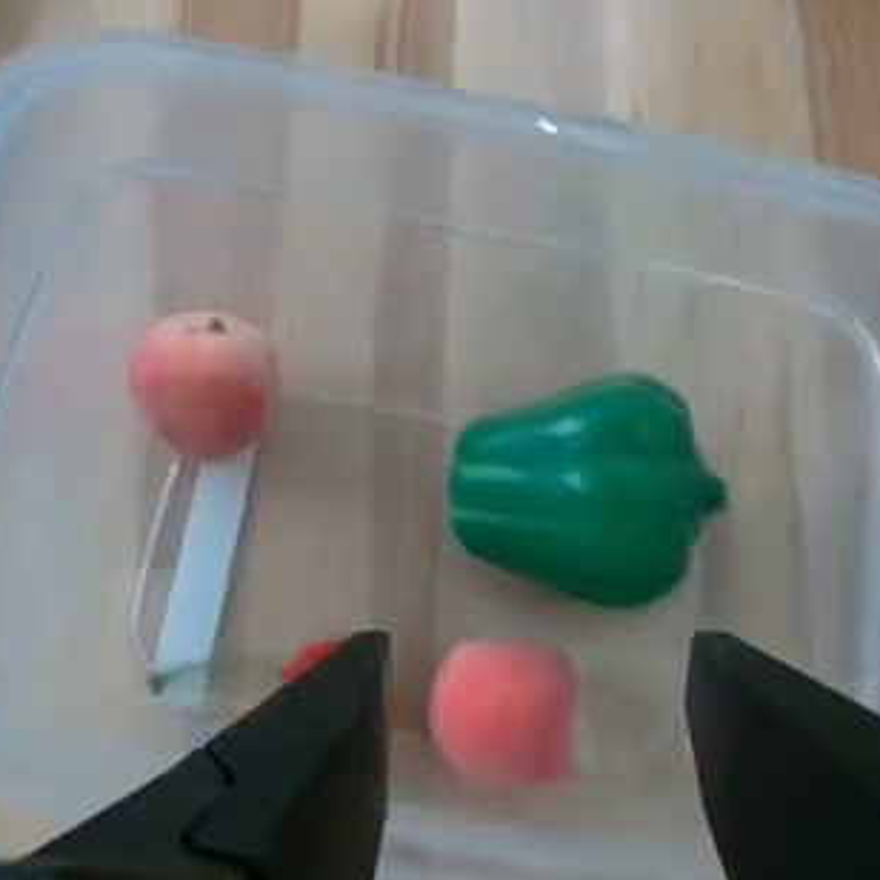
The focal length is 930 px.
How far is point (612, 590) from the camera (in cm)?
19.1
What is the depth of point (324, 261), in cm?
24.1
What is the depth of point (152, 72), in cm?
15.4
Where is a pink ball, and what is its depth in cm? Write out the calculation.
Position in the image: (501, 712)
Edges: (430, 712), (575, 712)
Size in the image = 575 - 430 = 145 px
Physical size: about 2.9 cm
Distance = focal length * physical size / size in the image = 930 * 2.9 / 145 = 18.6 cm
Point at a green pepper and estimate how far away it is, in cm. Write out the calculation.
Position in the image: (587, 490)
Edges: (462, 544), (704, 465)
Size in the image = sqrt((704 - 462)^2 + (544 - 465)^2) = 255 px
Physical size: about 5.3 cm
Distance = focal length * physical size / size in the image = 930 * 5.3 / 255 = 19.3 cm
